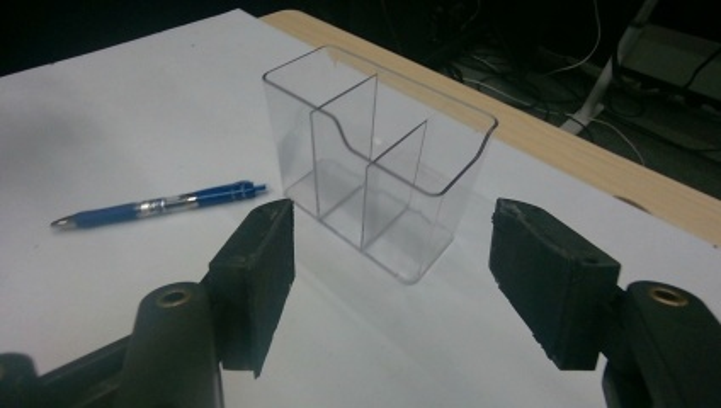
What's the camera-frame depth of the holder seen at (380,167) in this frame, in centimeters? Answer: That's 18.9 cm.
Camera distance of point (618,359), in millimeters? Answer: 65 mm.
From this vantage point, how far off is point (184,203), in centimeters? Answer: It's about 27.1 cm away.
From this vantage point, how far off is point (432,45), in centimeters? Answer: The camera is 161.3 cm from point (432,45).
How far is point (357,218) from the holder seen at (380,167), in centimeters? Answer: Around 5.2 cm.
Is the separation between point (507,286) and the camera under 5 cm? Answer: no
